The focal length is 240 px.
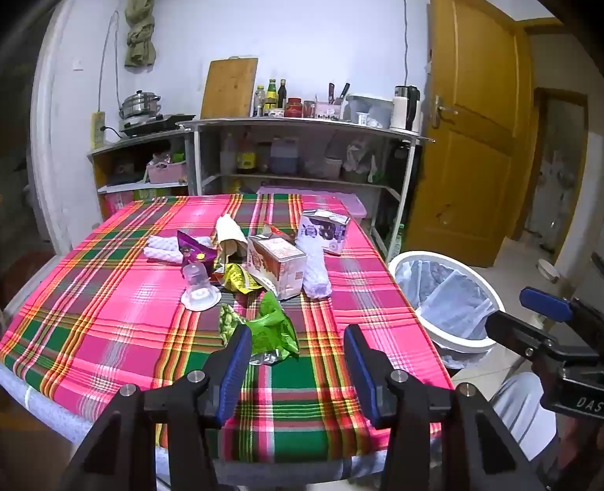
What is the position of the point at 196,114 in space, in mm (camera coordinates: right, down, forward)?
(-676, -868, 1280)

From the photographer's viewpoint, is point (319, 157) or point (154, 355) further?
point (319, 157)

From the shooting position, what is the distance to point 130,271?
11.32 inches

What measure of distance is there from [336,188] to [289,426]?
1.359m

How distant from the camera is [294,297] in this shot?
27.3 cm

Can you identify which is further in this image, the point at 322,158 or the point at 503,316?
the point at 322,158

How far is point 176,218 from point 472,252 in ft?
5.432

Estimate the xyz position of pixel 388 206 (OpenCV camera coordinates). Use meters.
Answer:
(0.520, -0.241, 1.375)

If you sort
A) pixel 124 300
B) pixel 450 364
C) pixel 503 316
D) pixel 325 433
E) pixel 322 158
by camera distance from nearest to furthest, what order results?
pixel 503 316
pixel 325 433
pixel 124 300
pixel 450 364
pixel 322 158

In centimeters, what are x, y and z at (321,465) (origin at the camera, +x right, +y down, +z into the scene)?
(1.4, 14.6, 11.0)

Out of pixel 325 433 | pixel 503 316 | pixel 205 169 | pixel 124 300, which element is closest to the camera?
pixel 503 316

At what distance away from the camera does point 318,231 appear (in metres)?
0.356

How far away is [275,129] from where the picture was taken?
1276 millimetres

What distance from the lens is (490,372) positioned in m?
0.650

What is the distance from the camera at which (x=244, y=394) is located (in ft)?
0.519

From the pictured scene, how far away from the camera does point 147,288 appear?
25.9 centimetres

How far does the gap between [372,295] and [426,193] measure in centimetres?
113.0

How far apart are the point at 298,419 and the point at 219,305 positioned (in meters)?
0.152

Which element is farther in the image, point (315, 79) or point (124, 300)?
point (315, 79)

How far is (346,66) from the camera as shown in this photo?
1156 millimetres

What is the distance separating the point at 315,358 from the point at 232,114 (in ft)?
4.662

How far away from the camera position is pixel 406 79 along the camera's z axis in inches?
45.37

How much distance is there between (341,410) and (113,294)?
0.986ft
